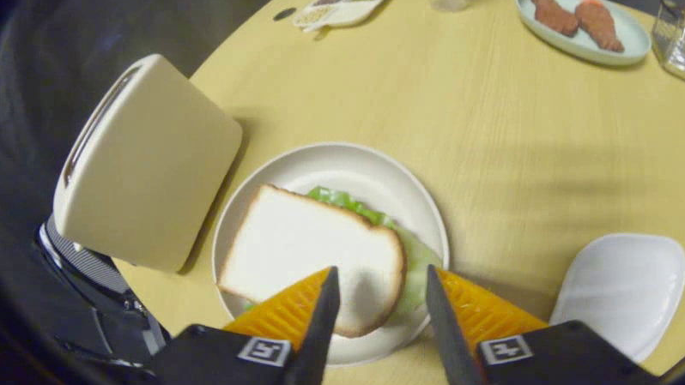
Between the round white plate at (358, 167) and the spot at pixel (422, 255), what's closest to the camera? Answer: It's the spot at pixel (422, 255).
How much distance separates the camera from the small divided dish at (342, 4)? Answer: About 38.3 centimetres from the camera.
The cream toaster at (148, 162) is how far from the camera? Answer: That's 21.9 centimetres.
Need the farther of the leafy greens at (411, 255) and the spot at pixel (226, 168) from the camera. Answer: Probably the spot at pixel (226, 168).
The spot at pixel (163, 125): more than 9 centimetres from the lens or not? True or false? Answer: True.
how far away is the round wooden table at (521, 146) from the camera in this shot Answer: That's 20.6 centimetres.
